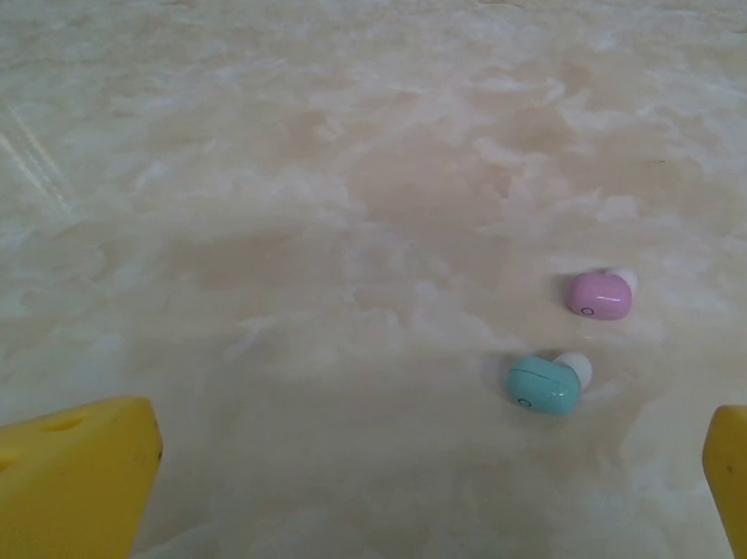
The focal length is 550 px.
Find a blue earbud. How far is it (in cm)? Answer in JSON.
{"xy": [542, 383], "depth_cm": 16.2}
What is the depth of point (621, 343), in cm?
18.5
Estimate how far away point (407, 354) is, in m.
0.183
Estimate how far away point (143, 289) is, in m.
0.203
